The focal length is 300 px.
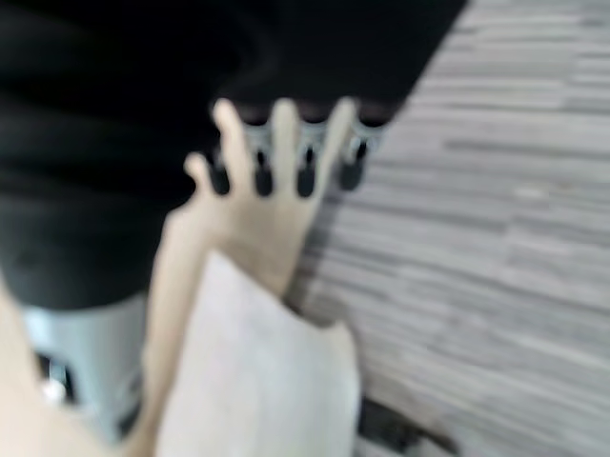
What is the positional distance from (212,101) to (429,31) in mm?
50

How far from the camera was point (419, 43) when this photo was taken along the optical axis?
0.224 ft

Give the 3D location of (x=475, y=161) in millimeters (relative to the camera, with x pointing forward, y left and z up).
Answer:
(646, -394, 175)

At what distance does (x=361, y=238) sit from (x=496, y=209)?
0.859ft

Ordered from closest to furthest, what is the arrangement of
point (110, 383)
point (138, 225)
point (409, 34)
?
1. point (409, 34)
2. point (138, 225)
3. point (110, 383)

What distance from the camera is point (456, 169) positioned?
25.67 inches

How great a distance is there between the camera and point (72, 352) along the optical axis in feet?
0.35

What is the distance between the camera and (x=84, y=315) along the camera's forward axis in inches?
4.05

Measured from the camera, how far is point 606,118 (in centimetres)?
58.8

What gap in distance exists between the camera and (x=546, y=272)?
1.715 feet

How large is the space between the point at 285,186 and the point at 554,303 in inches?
19.71

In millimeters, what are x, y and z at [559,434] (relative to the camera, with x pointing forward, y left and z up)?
(436, -397, -283)

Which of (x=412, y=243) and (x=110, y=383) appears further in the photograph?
(x=412, y=243)

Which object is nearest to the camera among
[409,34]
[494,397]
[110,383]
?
[409,34]

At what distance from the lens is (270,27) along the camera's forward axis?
61mm

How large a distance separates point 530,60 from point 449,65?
0.17 m

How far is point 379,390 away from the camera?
54.2cm

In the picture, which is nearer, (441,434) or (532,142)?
(441,434)

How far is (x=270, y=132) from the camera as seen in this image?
0.12m

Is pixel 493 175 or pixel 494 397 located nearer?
pixel 494 397

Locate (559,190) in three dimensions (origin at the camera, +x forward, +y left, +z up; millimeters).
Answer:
(567, -508, 99)

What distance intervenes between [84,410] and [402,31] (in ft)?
0.60

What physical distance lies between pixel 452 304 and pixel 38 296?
59.7cm
